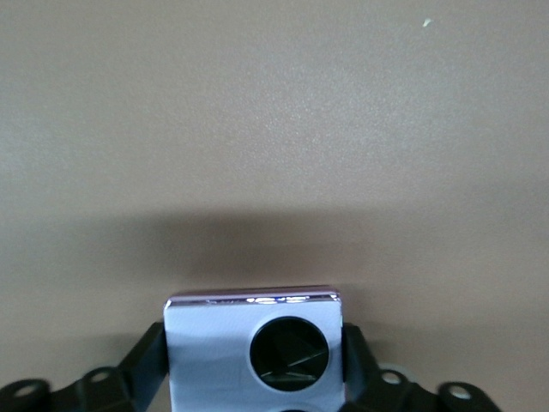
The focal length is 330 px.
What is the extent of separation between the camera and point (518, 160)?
0.450 feet

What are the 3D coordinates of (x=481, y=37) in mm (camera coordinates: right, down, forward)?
(83, -70, 133)

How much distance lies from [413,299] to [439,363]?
0.106 feet

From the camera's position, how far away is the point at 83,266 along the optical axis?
146 millimetres

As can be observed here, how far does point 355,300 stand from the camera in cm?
14.4

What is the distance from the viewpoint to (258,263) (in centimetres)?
14.4

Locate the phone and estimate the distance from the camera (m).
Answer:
(209, 342), 0.135 m

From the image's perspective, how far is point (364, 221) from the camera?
0.141 m

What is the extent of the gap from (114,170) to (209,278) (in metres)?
0.062

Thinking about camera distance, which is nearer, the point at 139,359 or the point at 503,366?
the point at 139,359

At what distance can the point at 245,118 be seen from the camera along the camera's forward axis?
0.453 ft

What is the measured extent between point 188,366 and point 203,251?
0.156 feet

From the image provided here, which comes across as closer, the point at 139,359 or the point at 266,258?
the point at 139,359

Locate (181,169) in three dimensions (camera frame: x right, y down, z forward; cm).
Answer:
(-4.1, -1.7, 14.1)

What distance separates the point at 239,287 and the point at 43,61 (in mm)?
126

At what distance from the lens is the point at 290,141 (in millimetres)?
139

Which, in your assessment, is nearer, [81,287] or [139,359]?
[139,359]

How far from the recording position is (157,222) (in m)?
0.143
